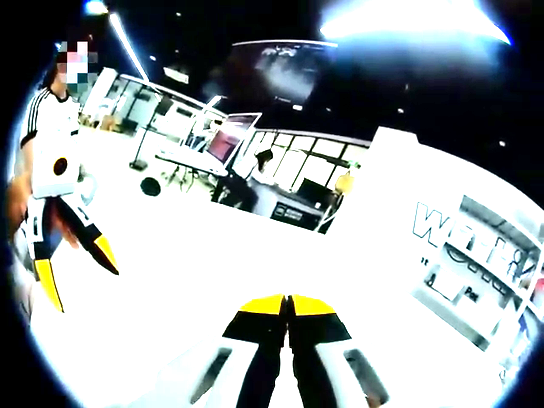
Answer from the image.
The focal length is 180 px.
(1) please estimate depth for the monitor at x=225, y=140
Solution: 68 cm.
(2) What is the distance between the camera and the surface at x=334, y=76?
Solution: 215 cm.
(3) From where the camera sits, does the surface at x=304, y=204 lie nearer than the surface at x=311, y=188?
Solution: Yes.
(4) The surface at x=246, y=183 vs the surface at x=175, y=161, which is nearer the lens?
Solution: The surface at x=175, y=161.
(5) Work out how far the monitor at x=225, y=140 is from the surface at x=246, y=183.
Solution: 199 cm.
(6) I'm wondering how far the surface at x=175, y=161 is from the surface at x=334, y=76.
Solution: 282 cm.
